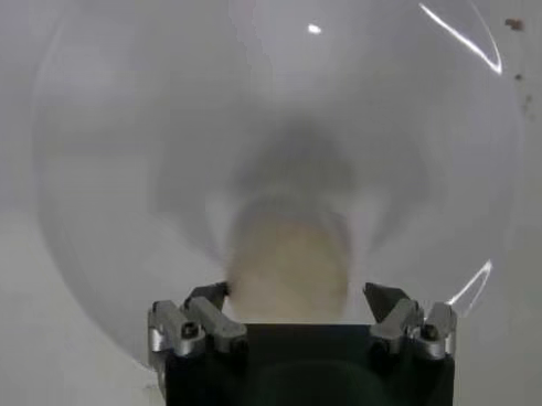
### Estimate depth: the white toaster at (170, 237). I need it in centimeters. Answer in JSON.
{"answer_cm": null}

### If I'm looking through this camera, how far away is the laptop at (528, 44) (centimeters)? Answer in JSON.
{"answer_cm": null}

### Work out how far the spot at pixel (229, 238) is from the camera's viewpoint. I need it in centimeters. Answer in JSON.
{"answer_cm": 24.8}

